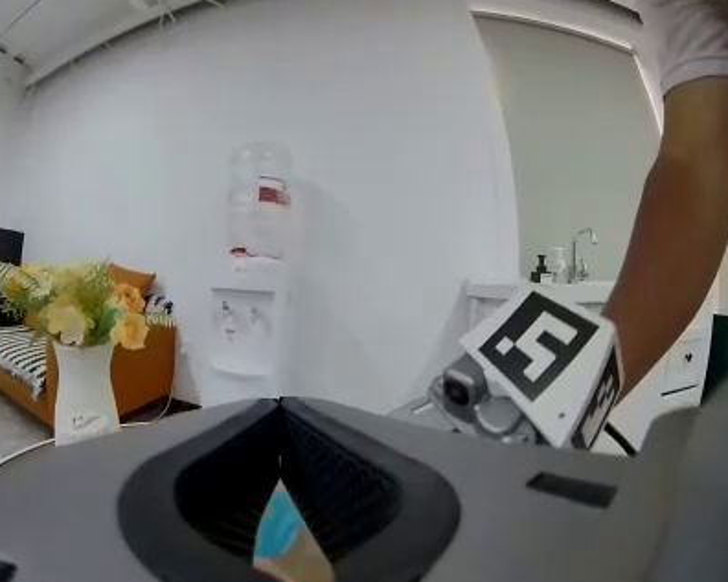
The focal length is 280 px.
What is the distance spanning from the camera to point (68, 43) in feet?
3.254

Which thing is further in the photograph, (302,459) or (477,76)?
(477,76)

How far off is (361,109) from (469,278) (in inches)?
37.66

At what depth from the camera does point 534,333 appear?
16.2 centimetres

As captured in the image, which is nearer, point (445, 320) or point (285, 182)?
point (285, 182)

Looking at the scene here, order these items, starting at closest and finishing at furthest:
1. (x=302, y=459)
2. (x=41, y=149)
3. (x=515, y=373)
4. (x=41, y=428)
1. (x=302, y=459)
2. (x=515, y=373)
3. (x=41, y=428)
4. (x=41, y=149)

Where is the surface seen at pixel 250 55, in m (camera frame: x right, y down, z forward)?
(-0.589, -1.419, 1.216)

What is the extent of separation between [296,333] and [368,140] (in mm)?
979

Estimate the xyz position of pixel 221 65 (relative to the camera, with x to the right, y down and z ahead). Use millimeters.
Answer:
(-793, -1408, 1216)

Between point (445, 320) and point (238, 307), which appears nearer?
point (238, 307)

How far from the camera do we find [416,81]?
1239mm

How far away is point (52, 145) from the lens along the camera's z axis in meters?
1.190

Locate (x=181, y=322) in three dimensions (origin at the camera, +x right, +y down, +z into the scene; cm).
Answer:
(-93.6, 19.0, 124.0)

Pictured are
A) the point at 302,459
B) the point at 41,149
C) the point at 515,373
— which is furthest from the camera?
the point at 41,149

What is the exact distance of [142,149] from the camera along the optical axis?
1.220 metres

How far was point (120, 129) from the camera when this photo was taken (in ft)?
3.980

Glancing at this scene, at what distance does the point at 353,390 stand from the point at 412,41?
6.082 ft

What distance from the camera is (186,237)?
123.3 centimetres

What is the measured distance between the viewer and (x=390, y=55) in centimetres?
123.3

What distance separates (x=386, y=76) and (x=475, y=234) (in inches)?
36.01

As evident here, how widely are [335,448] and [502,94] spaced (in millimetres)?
1912

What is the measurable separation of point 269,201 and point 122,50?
2273mm

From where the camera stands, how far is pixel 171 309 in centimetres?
124.0
